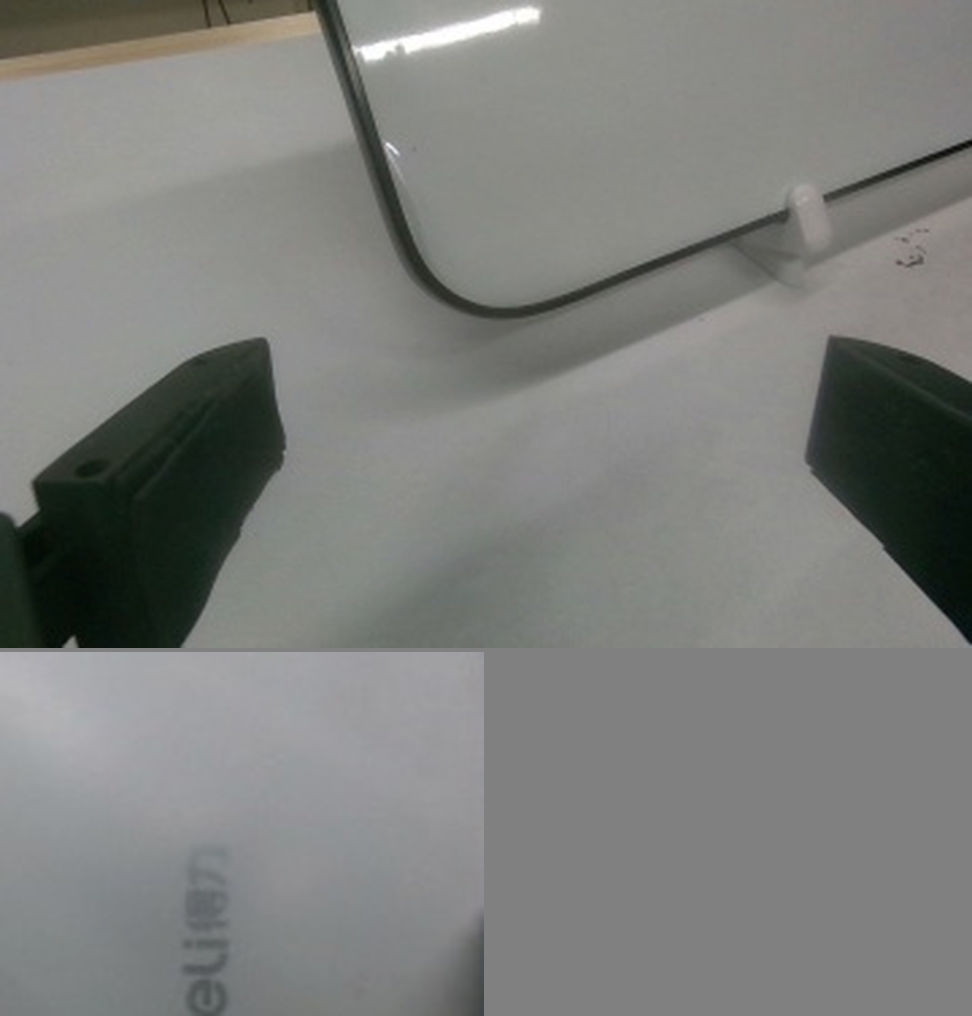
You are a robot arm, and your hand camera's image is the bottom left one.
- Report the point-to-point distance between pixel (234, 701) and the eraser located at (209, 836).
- 1.5 cm
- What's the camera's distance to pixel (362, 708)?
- 8.8 cm
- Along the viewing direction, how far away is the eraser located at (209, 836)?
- 8.4 cm
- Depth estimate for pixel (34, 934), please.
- 8.1 cm
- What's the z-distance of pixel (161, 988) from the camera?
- 8.2 cm
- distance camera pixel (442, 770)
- 8.9 cm
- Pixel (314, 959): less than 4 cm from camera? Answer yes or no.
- no
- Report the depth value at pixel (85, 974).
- 8.1 cm
